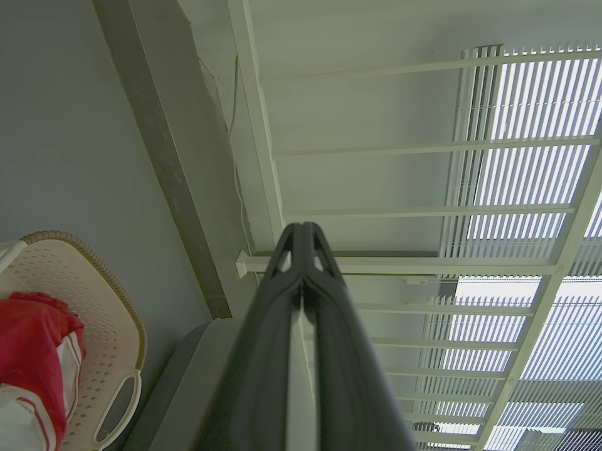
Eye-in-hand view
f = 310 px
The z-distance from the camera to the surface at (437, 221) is 1036 mm.
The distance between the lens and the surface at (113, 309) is 456 mm.
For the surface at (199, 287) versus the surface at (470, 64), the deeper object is the surface at (199, 287).
